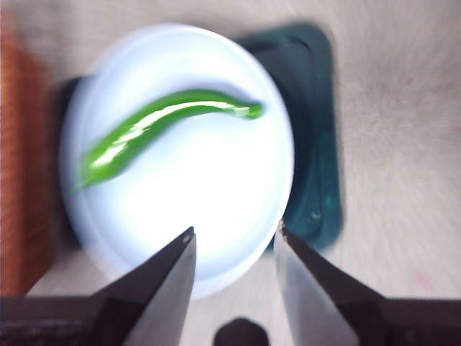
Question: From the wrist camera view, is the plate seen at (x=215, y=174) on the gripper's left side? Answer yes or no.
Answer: yes

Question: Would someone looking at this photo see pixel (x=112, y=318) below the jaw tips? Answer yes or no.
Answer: yes

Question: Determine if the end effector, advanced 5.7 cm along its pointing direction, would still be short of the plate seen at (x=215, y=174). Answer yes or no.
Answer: yes

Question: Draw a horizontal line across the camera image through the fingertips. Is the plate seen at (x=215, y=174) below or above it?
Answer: above

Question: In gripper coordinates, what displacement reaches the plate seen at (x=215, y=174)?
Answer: 1.7 cm to the left, 2.1 cm down, 13.0 cm forward

